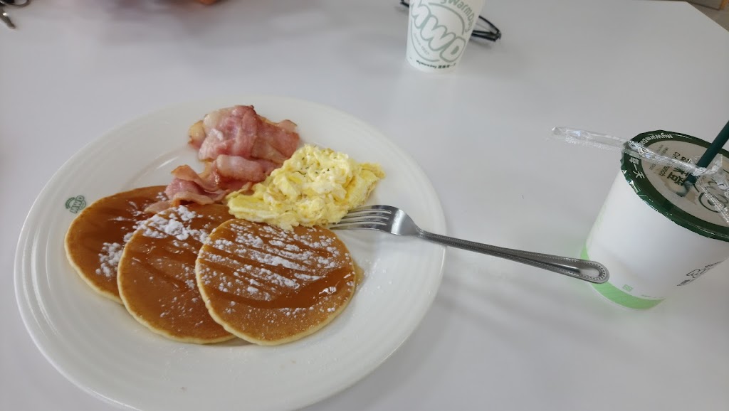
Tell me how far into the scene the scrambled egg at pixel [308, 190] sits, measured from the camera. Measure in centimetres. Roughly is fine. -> 39 centimetres.
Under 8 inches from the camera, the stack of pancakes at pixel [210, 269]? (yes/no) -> No.
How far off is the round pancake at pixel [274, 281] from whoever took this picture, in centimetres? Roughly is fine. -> 34 centimetres.
